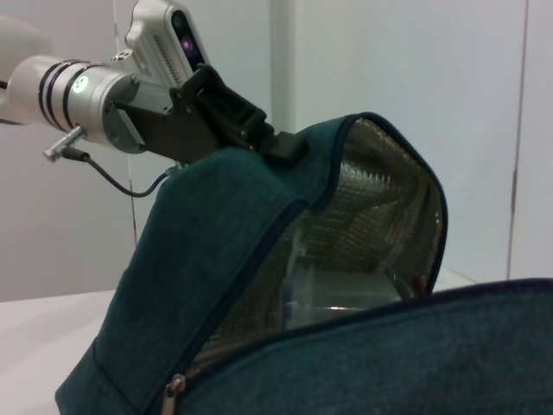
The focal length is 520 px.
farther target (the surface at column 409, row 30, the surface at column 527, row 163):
surface at column 409, row 30
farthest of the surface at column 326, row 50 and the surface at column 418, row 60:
surface at column 326, row 50
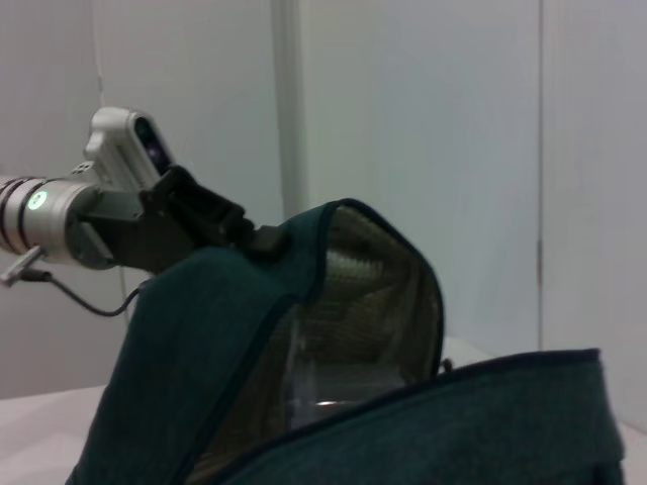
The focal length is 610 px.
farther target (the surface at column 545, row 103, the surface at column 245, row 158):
surface at column 245, row 158
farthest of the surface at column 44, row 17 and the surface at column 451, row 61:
surface at column 44, row 17
